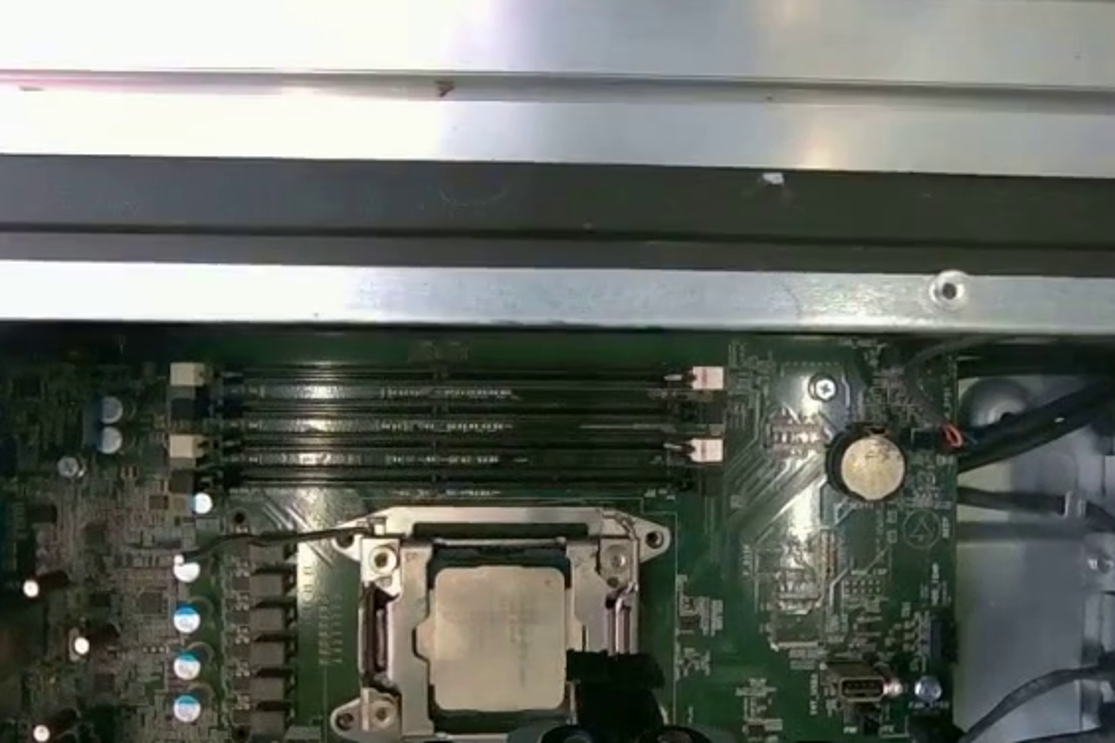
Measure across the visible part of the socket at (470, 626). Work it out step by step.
Real size: about 8.4 cm
Edges: (361, 624), (636, 631)
Size in the image = sqrt((636 - 361)^2 + (631 - 624)^2) = 275 px
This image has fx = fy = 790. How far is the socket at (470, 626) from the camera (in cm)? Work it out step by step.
Depth = focal length * real size / size in the image = 790 * 8.4 / 275 = 24.1 cm
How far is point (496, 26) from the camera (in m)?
0.269
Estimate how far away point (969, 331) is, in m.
0.096
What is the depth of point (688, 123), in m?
0.273
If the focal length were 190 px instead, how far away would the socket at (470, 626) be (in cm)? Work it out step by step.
Depth = focal length * real size / size in the image = 190 * 8.4 / 275 = 5.8 cm
